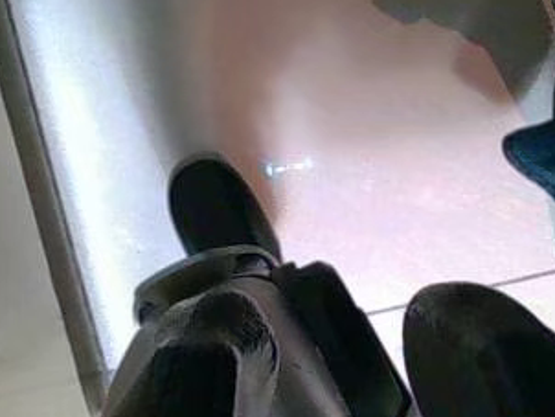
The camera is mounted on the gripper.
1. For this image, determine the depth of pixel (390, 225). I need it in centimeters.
about 61.5 centimetres
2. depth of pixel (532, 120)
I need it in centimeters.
about 60.0 centimetres
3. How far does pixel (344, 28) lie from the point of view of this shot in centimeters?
about 58.2 centimetres
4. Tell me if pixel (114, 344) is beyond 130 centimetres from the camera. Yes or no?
no
